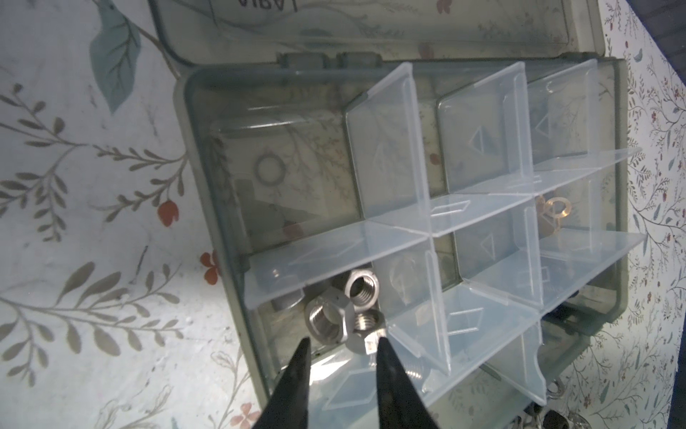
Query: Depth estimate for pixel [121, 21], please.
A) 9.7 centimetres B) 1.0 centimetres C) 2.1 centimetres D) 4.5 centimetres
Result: A) 9.7 centimetres
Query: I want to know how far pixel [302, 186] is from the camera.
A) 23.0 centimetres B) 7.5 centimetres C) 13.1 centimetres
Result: C) 13.1 centimetres
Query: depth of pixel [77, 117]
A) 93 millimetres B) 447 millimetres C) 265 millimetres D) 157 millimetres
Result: A) 93 millimetres
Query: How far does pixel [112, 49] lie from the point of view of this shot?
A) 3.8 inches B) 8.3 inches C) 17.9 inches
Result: A) 3.8 inches
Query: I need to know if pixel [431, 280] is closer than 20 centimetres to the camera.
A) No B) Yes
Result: B) Yes
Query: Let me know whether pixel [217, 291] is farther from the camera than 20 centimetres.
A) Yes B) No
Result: B) No
